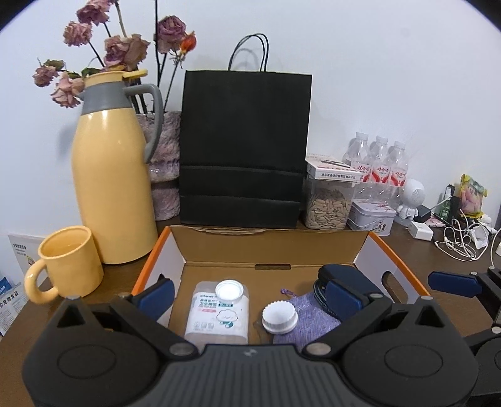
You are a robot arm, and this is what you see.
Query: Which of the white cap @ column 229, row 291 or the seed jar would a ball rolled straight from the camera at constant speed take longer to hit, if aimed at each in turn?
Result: the seed jar
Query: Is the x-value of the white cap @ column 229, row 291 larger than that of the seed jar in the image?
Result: no
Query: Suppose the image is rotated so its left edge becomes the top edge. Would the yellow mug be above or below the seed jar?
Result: above
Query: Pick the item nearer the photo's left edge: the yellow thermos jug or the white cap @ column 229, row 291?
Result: the yellow thermos jug
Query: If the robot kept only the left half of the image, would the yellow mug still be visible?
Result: yes
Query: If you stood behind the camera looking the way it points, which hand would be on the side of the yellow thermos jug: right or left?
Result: left
